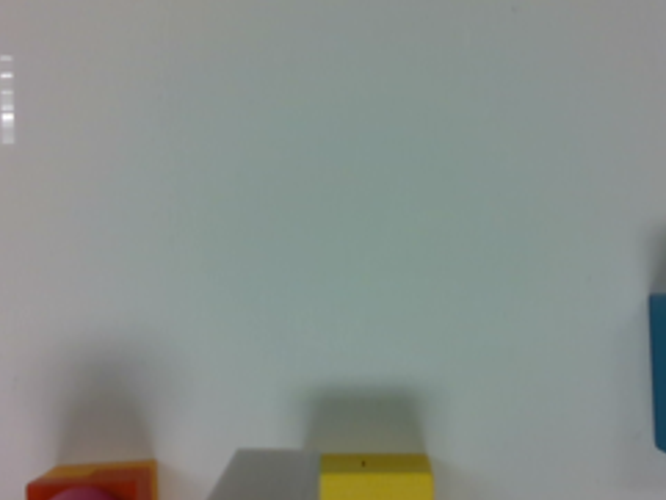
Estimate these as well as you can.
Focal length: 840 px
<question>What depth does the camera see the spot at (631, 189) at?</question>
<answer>32.8 centimeters</answer>
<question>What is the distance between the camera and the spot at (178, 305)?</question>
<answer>33.8 centimeters</answer>
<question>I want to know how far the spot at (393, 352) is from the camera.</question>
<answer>33.3 centimeters</answer>
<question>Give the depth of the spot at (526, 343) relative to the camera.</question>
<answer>33.1 centimeters</answer>
